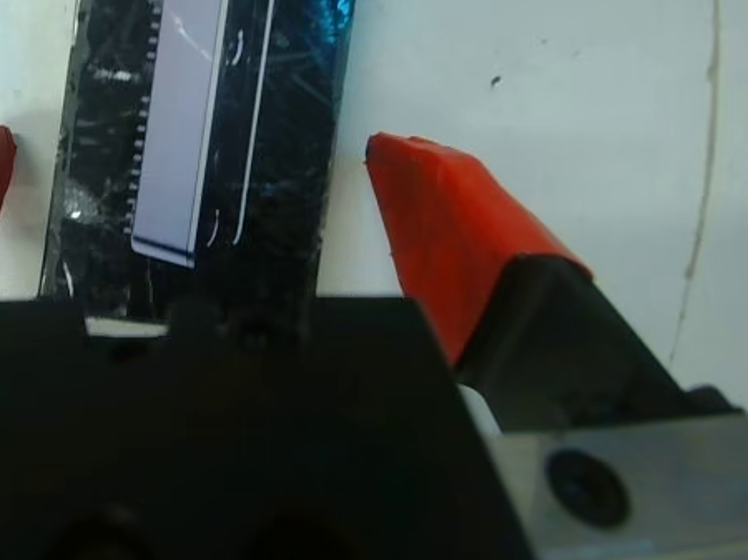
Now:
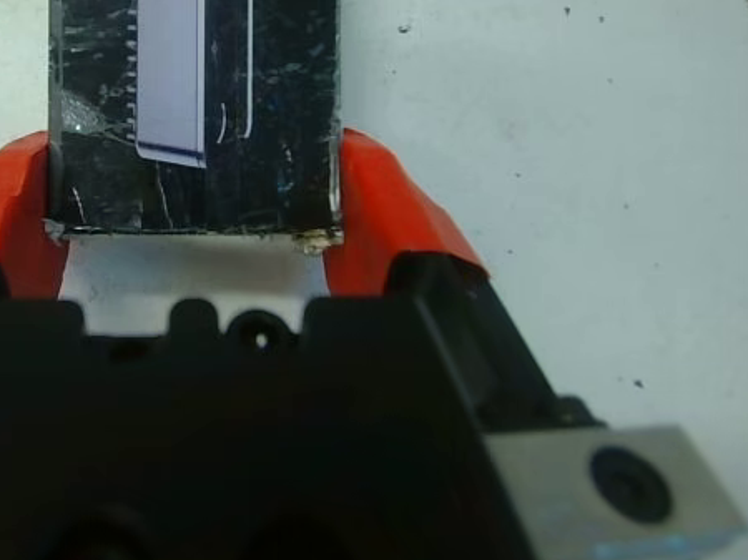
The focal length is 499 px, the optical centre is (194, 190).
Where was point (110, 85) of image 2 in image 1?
moved
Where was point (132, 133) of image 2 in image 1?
moved
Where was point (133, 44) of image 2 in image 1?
moved
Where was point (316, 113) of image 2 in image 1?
moved
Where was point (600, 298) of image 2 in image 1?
out of view
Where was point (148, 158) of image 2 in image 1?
moved
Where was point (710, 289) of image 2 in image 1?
out of view
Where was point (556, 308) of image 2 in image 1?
out of view
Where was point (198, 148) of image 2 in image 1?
moved
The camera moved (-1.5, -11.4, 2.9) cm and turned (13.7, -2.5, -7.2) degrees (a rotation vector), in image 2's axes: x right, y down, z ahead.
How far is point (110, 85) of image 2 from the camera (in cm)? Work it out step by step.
Same point in image 1: it moved, so can't triangulate
Depth ~ 10.4 cm
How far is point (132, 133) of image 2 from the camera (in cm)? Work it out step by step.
Same point in image 1: it moved, so can't triangulate
Depth ~ 10.3 cm
